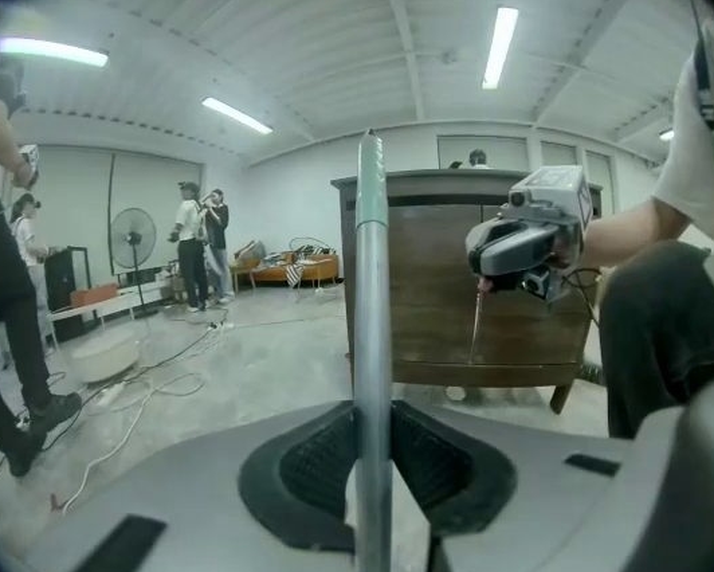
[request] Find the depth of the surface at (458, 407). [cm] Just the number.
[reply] 61.6
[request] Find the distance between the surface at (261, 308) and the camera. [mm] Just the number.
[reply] 2299
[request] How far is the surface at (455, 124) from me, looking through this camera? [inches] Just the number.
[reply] 109.5
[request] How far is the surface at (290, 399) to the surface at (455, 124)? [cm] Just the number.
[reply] 438.5
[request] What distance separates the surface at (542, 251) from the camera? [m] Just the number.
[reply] 0.145
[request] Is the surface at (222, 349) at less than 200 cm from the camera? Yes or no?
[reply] Yes
